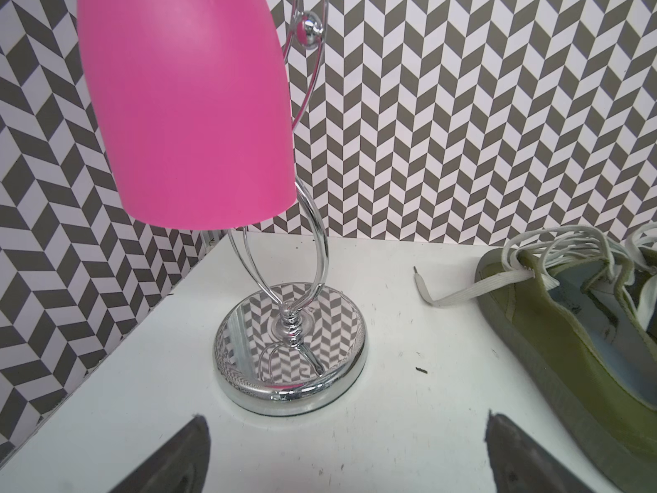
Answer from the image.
the spot at pixel (429, 233) vs the spot at pixel (1, 215) nearer = the spot at pixel (1, 215)
depth reading for the spot at pixel (473, 428) = 21 cm
depth at the spot at pixel (37, 117) = 27 cm
the spot at pixel (205, 104) depth from viewpoint = 11 cm
